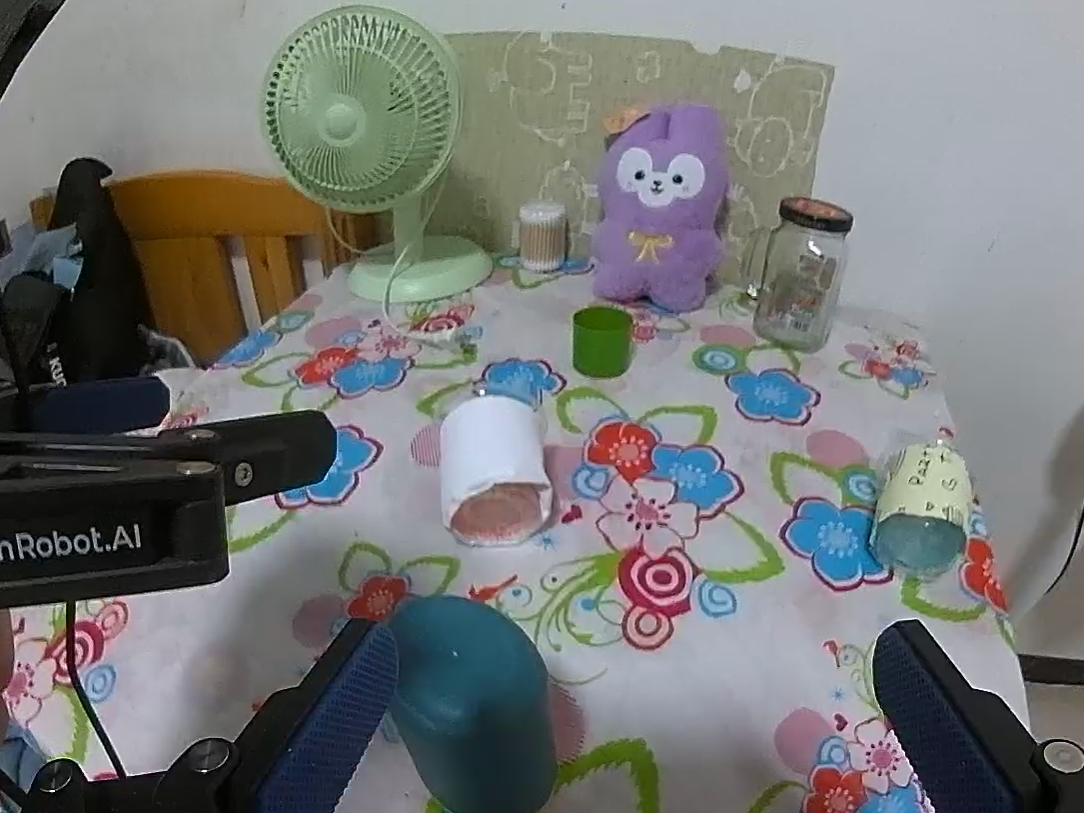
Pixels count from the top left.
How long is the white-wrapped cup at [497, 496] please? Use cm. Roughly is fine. Around 9 centimeters, longest side.
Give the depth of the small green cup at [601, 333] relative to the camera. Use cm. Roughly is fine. The depth is 50 centimeters.
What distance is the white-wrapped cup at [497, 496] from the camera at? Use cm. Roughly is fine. 34 centimeters or so.
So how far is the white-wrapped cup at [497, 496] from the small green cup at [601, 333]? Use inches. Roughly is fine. They're about 8 inches apart.
